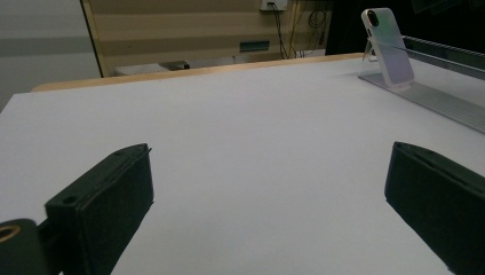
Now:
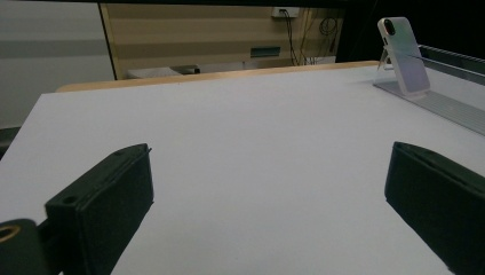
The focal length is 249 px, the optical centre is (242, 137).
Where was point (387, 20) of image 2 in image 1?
[370, 11]
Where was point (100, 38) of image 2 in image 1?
[83, 35]
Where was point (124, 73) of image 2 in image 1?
[110, 71]
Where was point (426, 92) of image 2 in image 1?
[410, 83]
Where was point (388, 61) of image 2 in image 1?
[372, 53]
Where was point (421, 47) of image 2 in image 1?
[405, 38]
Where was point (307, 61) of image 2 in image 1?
[296, 54]
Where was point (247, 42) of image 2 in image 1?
[236, 37]
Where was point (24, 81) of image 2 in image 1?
[5, 81]
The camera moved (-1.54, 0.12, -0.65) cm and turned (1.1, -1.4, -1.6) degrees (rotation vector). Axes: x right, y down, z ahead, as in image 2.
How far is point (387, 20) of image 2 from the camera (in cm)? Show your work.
Match in image 1: (370, 11)
Lens distortion: small
With the camera's turn undone = (370, 11) rotated by (-1.1, 1.4, 1.6) degrees = (380, 19)
Shift in x = 380 − 387 = -7 px, too small to triangulate
Estimated depth ≈ 44.6 cm
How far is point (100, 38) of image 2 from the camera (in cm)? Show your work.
Match in image 1: (83, 35)
Lens distortion: small
With the camera's turn undone = (83, 35) rotated by (-1.1, 1.4, 1.6) degrees = (95, 38)
Shift in x = 95 − 100 = -5 px, too small to triangulate
Estimated depth ≈ 119.9 cm
